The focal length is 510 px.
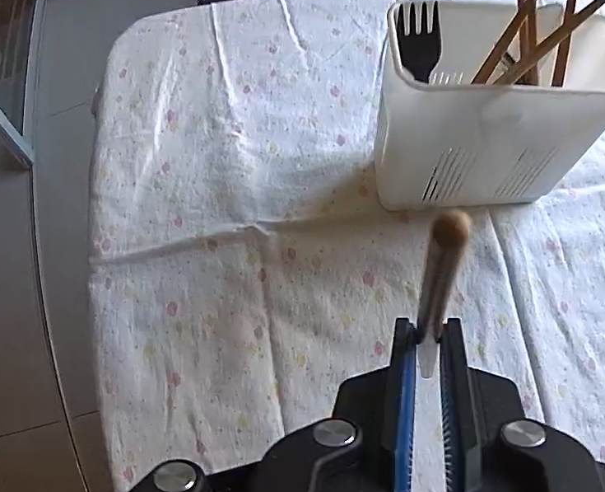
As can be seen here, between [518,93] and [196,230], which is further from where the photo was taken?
[196,230]

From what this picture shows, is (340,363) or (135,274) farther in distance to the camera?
(135,274)

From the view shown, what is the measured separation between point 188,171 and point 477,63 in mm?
236

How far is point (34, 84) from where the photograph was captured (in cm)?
131.9

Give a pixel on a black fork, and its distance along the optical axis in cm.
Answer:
[417,38], 26.4 cm

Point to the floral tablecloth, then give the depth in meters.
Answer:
(281,232), 0.372 meters

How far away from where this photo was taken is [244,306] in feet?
1.173

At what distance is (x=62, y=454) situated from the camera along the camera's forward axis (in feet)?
3.271

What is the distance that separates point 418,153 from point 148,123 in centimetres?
24.2

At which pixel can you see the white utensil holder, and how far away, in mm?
(502,132), 265 mm

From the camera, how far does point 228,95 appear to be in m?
0.419

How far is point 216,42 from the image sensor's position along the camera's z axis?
444mm

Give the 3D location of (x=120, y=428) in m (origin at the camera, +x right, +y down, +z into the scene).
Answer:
(-0.135, 0.128, 0.331)

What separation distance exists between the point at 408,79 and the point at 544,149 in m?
0.116

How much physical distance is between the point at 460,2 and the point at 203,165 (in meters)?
0.234

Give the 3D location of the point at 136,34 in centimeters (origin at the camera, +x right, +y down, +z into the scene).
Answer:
(-17.5, -20.1, 45.5)

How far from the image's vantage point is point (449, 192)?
0.347 m

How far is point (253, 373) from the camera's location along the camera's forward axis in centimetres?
34.0

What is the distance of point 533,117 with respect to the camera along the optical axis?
0.820 ft

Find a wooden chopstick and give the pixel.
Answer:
(444, 268)
